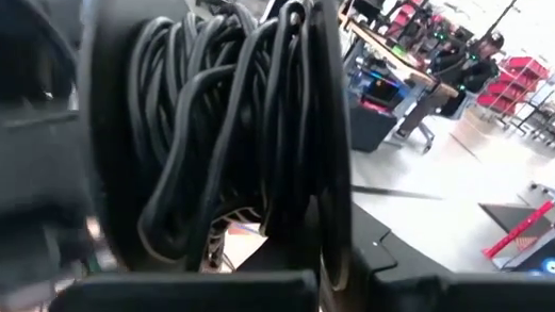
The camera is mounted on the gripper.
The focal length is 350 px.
Camera-to-surface at x=158, y=244 range? Use a full sentence.
From the viewpoint of this photo, the surface at x=158, y=244 is 88 mm away.
I need the actual distance from the surface at x=492, y=26 to the surface at x=158, y=244, not the on-screen one. Use a full sentence.
From the surface at x=492, y=26 to the surface at x=158, y=244 it is 3973 mm.
Work out how far the surface at x=388, y=70 is from the camera's viewpoint. Use a full sentence.
The image puts the surface at x=388, y=70 at a depth of 3278 mm.
How far off is the surface at x=283, y=154 from whoever took this picture? Use a full sentence.
The surface at x=283, y=154 appears at a camera distance of 89 mm.
